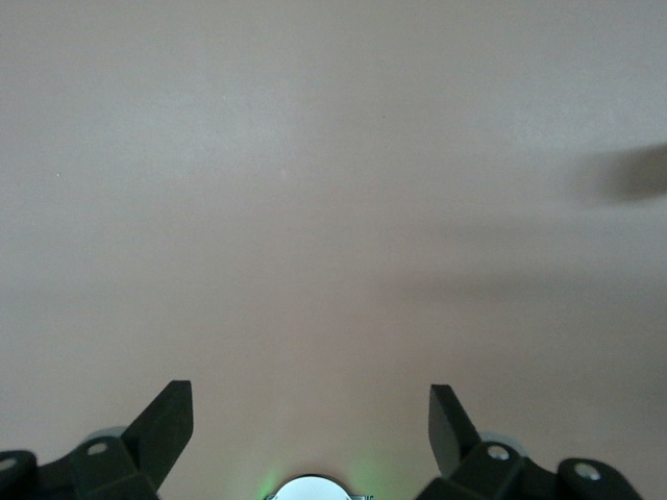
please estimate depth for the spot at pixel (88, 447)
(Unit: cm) 10.4cm
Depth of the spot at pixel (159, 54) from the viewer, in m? 0.580m
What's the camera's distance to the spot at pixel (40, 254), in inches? 25.4in
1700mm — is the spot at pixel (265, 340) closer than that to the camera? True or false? True
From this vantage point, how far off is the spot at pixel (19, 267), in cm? 65.0cm
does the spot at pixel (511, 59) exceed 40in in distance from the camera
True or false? False
